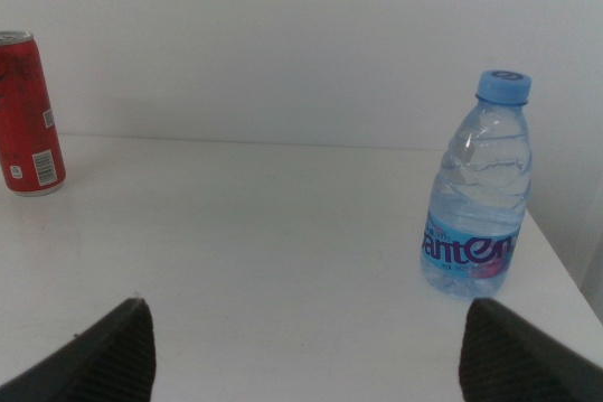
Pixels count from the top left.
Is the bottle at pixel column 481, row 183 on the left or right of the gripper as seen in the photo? right
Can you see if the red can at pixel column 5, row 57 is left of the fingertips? yes
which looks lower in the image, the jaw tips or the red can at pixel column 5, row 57 the jaw tips
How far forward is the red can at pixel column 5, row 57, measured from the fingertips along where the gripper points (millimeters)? 353 millimeters
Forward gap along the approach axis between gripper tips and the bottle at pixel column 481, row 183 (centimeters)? 23.1 centimeters
